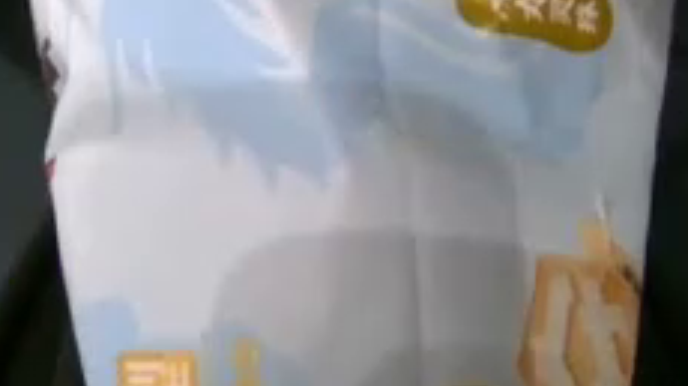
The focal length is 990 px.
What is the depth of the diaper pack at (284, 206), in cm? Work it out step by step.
Physical size ≈ 5.2 cm
Opposite edges: (52, 206), (650, 206)
Apparent size = 650 - 52 = 598 px
Distance = focal length × physical size / apparent size = 990 × 5.2 / 598 = 8.6 cm
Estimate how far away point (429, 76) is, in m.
0.08
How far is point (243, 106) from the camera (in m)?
0.08
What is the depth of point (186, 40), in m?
0.08
